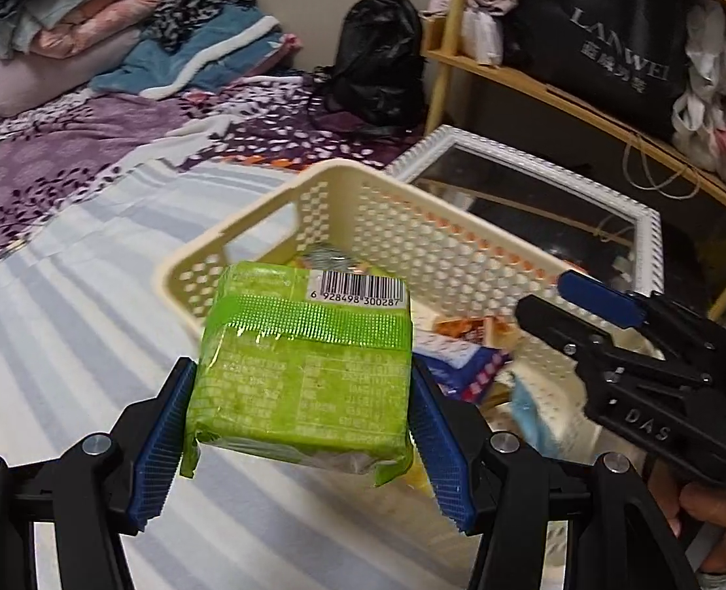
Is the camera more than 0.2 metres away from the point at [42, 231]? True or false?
True
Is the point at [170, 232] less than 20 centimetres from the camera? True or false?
False
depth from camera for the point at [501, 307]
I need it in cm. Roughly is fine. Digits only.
30
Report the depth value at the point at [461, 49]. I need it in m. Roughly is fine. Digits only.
0.61
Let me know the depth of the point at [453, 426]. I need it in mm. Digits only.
89
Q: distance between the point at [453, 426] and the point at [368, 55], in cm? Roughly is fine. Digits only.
85
